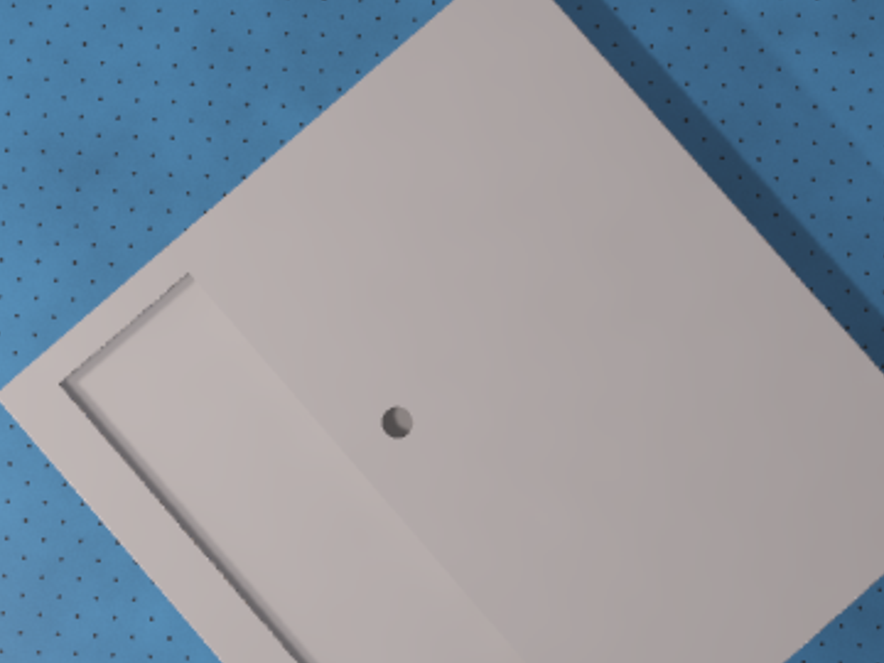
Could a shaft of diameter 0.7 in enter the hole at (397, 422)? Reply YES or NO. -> NO.
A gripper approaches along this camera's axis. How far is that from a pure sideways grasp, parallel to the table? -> 87°.
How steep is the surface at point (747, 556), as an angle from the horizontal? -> 0°.
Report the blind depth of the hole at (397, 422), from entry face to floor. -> 0.3 in.
